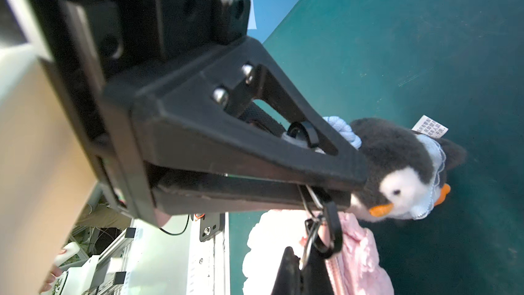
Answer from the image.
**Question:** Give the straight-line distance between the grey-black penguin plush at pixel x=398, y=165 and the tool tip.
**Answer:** roughly 7.0cm

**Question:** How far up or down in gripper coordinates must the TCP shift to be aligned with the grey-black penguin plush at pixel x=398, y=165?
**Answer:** up 2.9cm

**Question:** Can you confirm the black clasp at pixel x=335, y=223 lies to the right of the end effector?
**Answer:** yes

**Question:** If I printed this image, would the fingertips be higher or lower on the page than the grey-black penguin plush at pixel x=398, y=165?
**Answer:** lower

